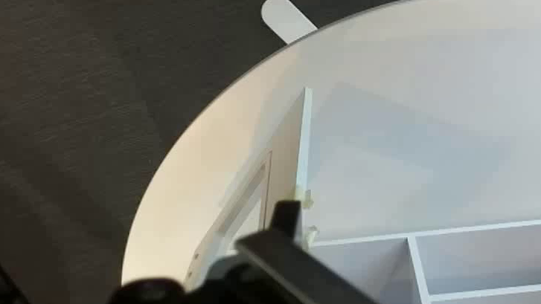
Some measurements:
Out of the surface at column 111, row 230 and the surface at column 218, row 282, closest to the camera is the surface at column 218, row 282.
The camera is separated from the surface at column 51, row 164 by 4.0 feet.
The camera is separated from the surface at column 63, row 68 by 3.7 feet.
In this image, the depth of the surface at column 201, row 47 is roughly 3.5 feet.
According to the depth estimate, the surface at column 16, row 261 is 4.4 feet from the camera.
